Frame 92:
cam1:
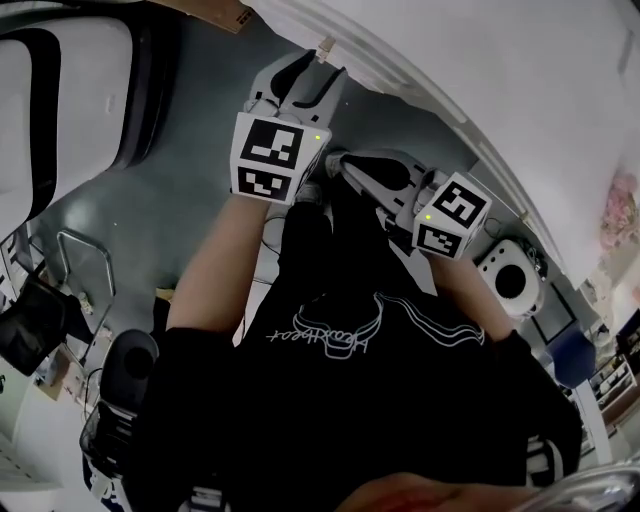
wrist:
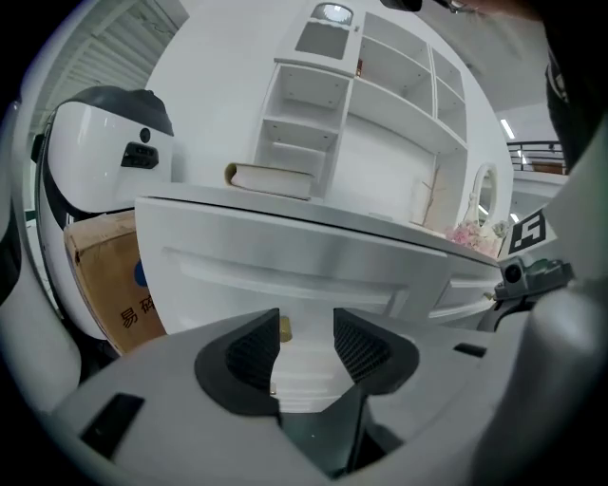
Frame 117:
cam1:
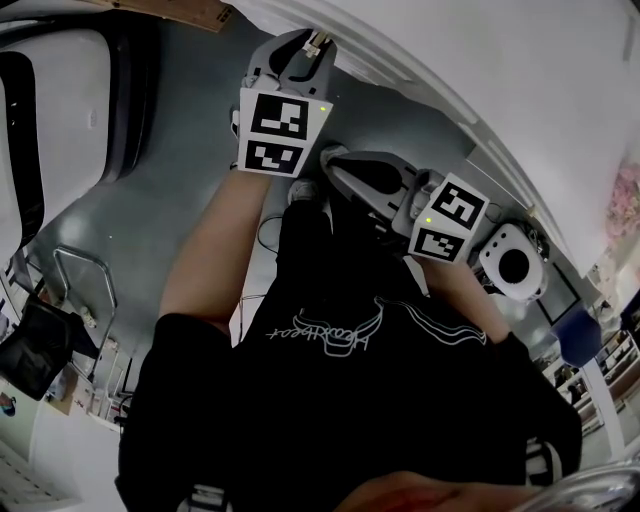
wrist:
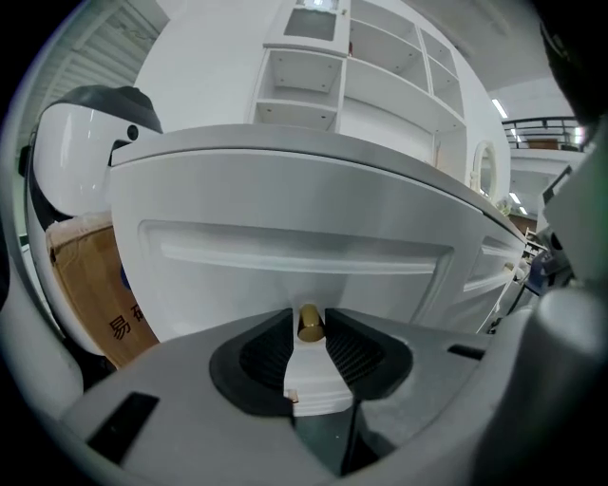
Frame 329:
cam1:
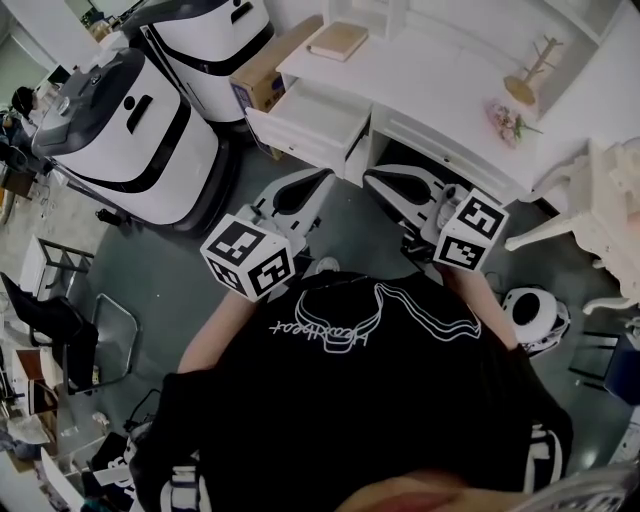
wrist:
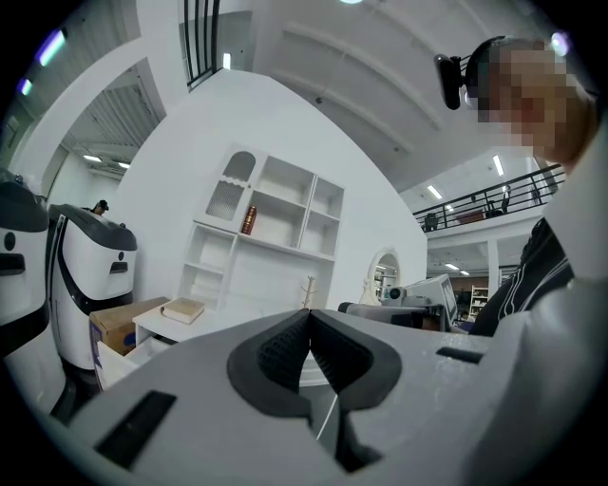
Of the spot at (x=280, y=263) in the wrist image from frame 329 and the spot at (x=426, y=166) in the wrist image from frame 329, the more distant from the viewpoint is the spot at (x=426, y=166) in the wrist image from frame 329.
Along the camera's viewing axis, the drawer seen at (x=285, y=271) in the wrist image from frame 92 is 0.136 m out.
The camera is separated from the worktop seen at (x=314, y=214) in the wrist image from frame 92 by 0.127 m.
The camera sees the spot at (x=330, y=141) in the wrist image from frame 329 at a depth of 1.539 m.
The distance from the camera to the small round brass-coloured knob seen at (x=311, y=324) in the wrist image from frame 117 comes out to 0.105 m.
